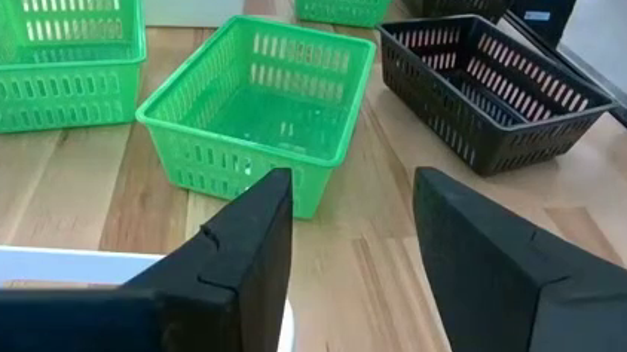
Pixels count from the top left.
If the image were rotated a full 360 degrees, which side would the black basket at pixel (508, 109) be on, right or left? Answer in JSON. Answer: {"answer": "right"}
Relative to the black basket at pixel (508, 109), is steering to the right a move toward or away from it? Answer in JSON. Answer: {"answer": "toward"}
